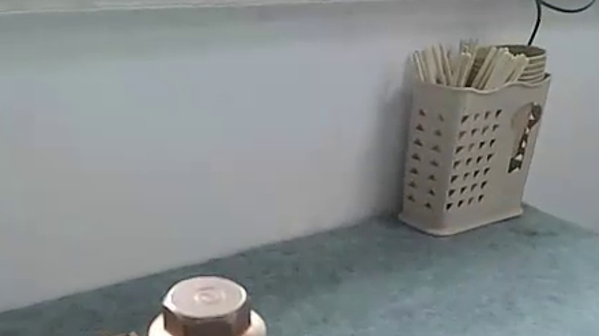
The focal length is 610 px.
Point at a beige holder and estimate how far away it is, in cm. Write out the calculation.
Location: (473, 136)
Opposite edges: (466, 229), (480, 92)
Span in pixels = sqrt((480 - 466)^2 + (229 - 92)^2) = 138 px
Actual span ≈ 15.3 cm
Depth = focal length * actual span / span in pixels = 610 * 15.3 / 138 = 67.6 cm
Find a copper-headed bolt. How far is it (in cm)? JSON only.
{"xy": [206, 333], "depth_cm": 11.4}
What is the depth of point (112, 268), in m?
0.561
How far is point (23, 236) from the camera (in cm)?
50.5
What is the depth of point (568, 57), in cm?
77.1
